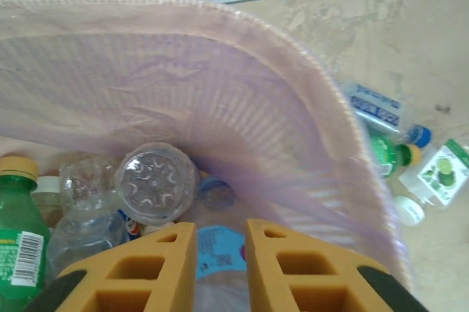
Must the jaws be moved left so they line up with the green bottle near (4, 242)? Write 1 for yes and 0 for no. 1
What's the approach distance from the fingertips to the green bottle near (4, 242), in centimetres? 6.2 centimetres
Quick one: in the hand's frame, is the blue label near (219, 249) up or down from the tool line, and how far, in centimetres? down 7.0 centimetres
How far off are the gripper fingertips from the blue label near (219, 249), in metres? 0.090 metres
